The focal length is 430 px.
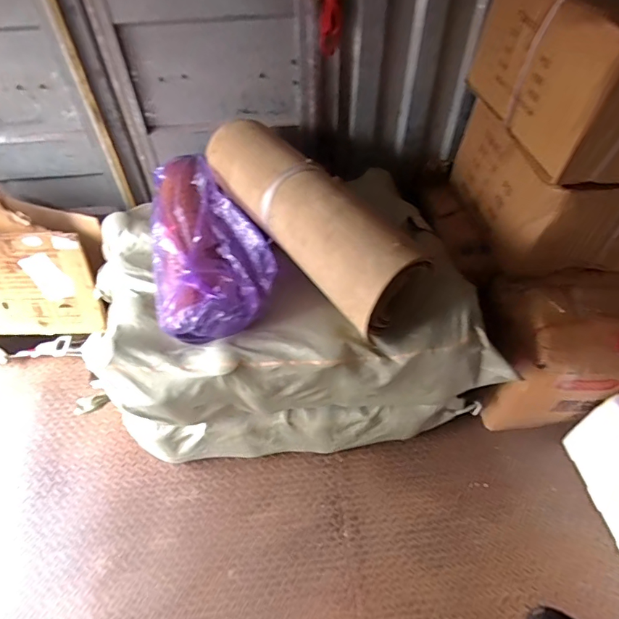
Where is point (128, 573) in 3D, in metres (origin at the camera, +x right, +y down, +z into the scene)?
(-0.534, 0.780, 1.277)

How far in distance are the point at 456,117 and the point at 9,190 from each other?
1.52 m

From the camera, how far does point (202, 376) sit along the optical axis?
106.9 cm

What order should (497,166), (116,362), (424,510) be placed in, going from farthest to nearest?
(424,510) > (497,166) > (116,362)

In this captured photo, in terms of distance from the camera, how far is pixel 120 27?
114.7 centimetres

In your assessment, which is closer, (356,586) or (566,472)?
(356,586)

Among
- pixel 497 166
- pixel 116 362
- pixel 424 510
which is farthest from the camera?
pixel 424 510

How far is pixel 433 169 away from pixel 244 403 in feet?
3.51

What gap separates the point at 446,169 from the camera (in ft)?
5.16

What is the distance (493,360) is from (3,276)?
1.52 metres

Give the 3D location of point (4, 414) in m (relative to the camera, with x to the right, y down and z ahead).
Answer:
(-1.138, 0.394, 1.616)

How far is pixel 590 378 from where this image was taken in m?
1.21

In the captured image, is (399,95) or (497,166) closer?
(497,166)

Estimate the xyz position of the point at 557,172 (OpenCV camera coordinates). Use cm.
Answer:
(63.0, -34.9, 109.9)

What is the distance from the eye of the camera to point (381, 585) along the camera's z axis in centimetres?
126.4

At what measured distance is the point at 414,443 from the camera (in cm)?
151.5

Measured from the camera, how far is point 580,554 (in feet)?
4.20

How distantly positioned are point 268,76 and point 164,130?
1.228 ft

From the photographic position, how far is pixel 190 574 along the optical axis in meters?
1.28

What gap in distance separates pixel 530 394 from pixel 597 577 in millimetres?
542

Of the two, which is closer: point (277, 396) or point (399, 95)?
point (277, 396)

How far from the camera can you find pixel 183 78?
1.28 metres

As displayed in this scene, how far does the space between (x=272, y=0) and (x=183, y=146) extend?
1.700 feet
